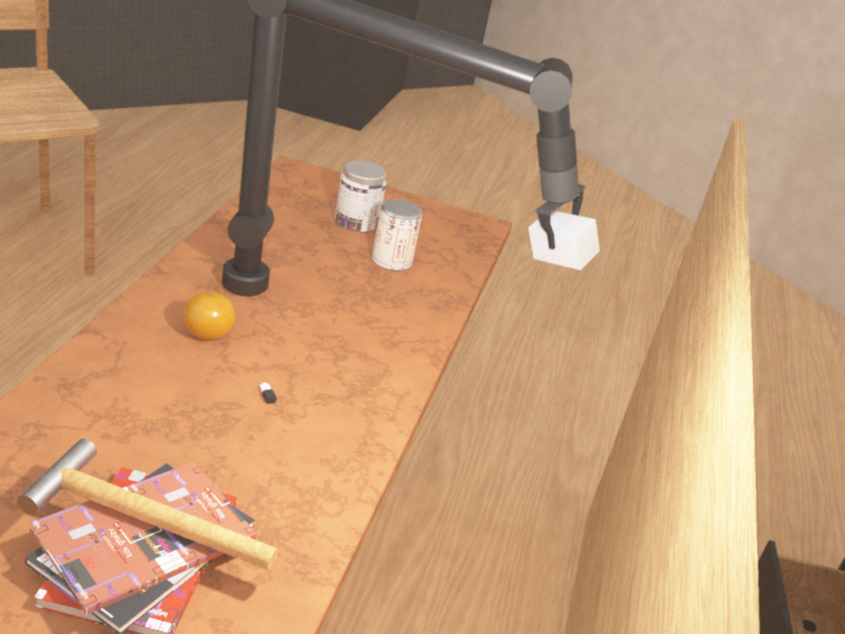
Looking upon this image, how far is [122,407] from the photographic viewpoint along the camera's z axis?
131.8cm

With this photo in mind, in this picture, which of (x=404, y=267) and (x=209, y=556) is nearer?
(x=209, y=556)

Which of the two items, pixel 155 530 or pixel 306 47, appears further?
pixel 306 47

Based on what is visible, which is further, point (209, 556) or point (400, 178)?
point (400, 178)

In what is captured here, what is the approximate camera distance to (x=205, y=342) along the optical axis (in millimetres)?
1474

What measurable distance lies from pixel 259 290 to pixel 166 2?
8.091ft

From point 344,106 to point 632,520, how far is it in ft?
9.319

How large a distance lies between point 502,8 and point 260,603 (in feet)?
12.816

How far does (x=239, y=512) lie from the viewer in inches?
45.69

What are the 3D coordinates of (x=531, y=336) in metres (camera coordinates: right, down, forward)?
(0.325, 0.059, 2.951)

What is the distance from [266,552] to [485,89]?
393.9cm

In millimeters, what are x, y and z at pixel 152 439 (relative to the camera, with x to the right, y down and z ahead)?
(-349, 159, 1276)

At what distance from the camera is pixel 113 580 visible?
3.384 ft

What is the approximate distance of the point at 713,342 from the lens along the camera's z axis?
4.103 ft

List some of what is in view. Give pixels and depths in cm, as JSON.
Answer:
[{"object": "can", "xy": [396, 234], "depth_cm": 171.5}, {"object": "plug", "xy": [268, 394], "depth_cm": 137.9}]

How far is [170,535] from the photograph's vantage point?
1.097m

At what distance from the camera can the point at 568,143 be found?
1398 millimetres

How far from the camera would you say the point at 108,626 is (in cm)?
100.7
